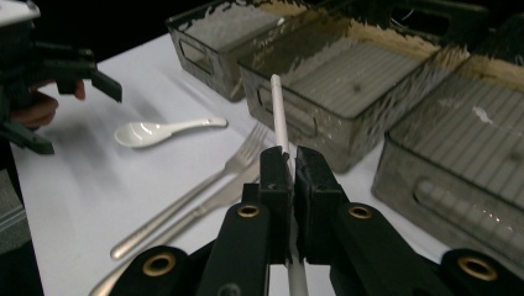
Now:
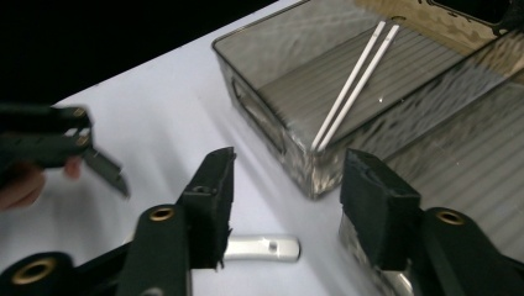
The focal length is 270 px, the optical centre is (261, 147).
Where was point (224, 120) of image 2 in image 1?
[177, 77]
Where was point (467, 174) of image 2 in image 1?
[321, 78]
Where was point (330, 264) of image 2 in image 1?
[245, 125]
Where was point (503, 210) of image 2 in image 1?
[337, 89]
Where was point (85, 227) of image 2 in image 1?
[84, 143]
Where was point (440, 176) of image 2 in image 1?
[307, 81]
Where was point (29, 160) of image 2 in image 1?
[56, 76]
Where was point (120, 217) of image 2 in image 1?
[109, 134]
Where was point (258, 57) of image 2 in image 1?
[197, 36]
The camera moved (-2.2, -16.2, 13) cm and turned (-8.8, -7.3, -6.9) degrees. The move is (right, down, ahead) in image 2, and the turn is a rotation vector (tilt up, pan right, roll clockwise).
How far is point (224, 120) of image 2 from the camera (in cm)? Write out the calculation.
Same point in image 1: (177, 77)
Lens distortion: small
Without the rotation = (177, 77) rotated by (8.8, 7.3, 6.9) degrees = (222, 25)
Disparity in y = 25 - 120 = -95 px
Pixels from centre = 25 - 147 = -122 px
Depth = (focal length * move down - pixels from centre * move ahead) / disparity = (270 * (-16.2) - (-122) * 13) / (-95) = (-4374 - (-1586)) / (-95) = -2788 / (-95) = 29.3 cm
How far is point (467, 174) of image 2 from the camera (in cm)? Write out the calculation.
Same point in image 1: (321, 78)
Lens distortion: small
Without the rotation = (321, 78) rotated by (8.8, 7.3, 6.9) degrees = (374, 39)
Disparity in y = 39 - 174 = -135 px
Pixels from centre = 39 - 147 = -108 px
Depth = (focal length * move down - pixels from centre * move ahead) / disparity = (270 * (-16.2) - (-108) * 13) / (-135) = (-4374 - (-1404)) / (-135) = -2970 / (-135) = 22.0 cm
